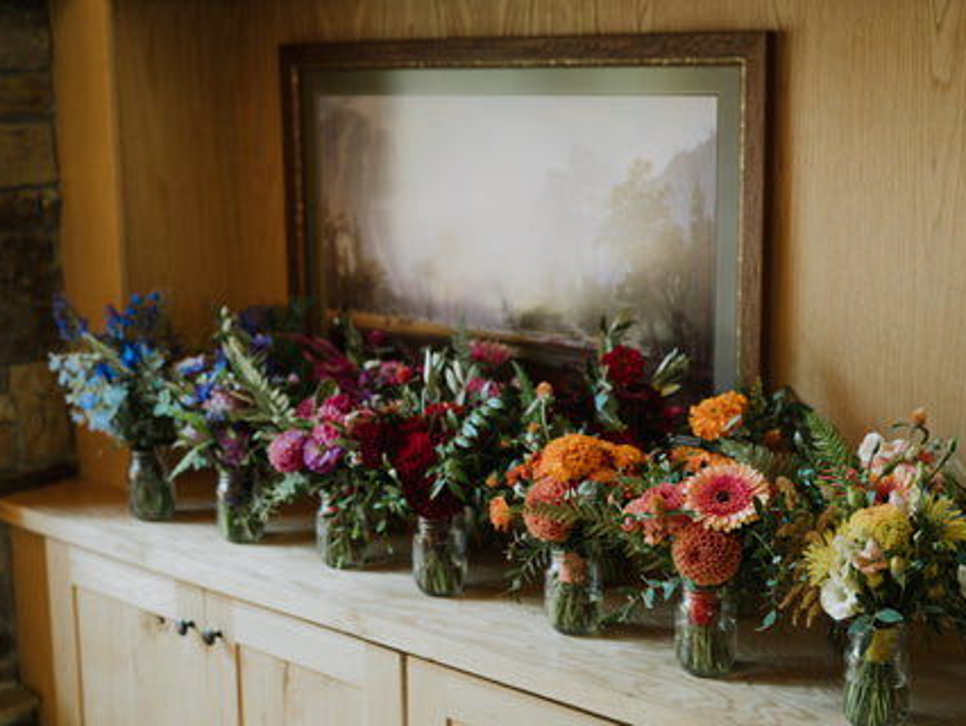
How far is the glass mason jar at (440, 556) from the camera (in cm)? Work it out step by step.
Endpoints: (440, 520), (440, 597)
True size ~ 12.7 cm
Size in the image = 597 - 520 = 77 px
Focal length ~ 1220 px
Depth = focal length * true size / size in the image = 1220 * 12.7 / 77 = 201.2 cm
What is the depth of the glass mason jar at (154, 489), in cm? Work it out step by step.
Endpoints: (149, 448), (152, 522)
True size ~ 14.5 cm
Size in the image = sqrt((152 - 149)**2 + (522 - 448)**2) = 74 px
Depth = focal length * true size / size in the image = 1220 * 14.5 / 74 = 239.1 cm
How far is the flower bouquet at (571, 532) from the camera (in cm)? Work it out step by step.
Endpoints: (601, 438), (552, 628)
True size ~ 29.2 cm
Size in the image = sqrt((601 - 552)**2 + (628 - 438)**2) = 196 px
Depth = focal length * true size / size in the image = 1220 * 29.2 / 196 = 181.8 cm
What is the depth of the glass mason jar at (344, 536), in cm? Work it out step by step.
Endpoints: (328, 496), (328, 566)
True size ~ 12.3 cm
Size in the image = 566 - 496 = 70 px
Depth = focal length * true size / size in the image = 1220 * 12.3 / 70 = 214.4 cm
